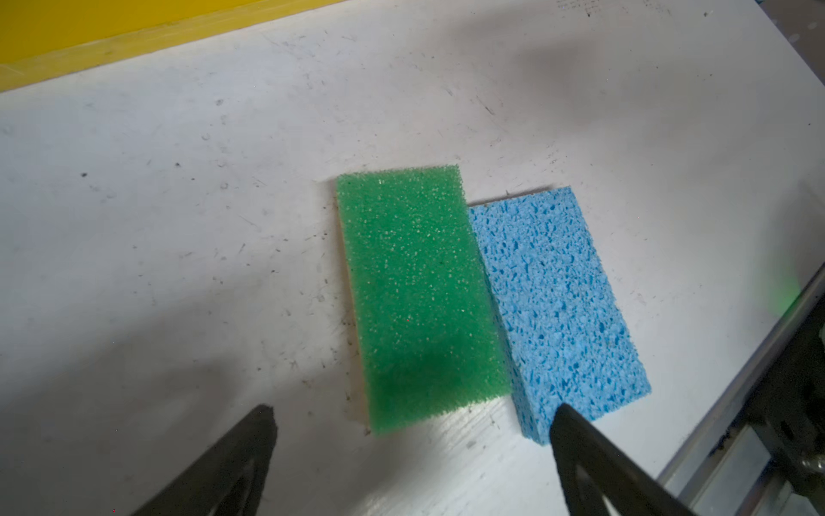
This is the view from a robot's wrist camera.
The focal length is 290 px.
**When pixel columns are numbered from the left, which object has the smaller column index, the light blue foam sponge @ (557, 304) or the bright green foam sponge @ (415, 291)?**
The bright green foam sponge

**With the picture turned half a revolution, where would the gripper lie relative to the light blue foam sponge @ (557, 304), left or right?**
Right

